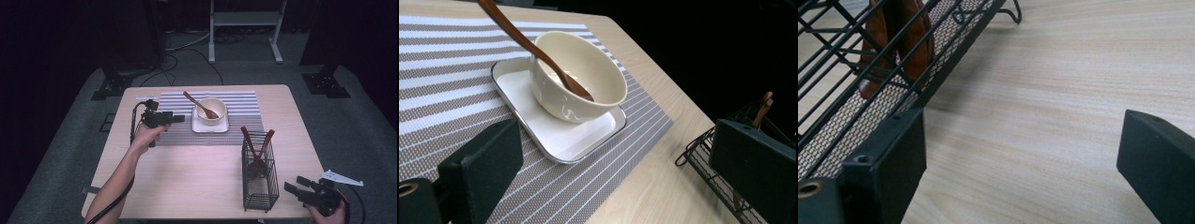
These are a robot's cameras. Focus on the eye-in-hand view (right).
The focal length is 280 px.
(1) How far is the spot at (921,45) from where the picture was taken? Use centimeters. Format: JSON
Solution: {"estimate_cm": 14.8}
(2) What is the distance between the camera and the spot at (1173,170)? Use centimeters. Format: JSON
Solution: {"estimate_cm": 7.0}
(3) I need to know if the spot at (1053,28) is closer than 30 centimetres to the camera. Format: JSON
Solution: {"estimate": true}
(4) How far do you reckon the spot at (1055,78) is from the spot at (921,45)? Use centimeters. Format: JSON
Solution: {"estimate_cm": 7.7}
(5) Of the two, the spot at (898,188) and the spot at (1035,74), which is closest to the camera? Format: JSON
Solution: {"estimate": "spot at (898,188)"}
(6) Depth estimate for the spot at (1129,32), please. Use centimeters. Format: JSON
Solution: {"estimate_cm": 15.7}
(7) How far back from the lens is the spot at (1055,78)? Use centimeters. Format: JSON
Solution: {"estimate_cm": 16.1}
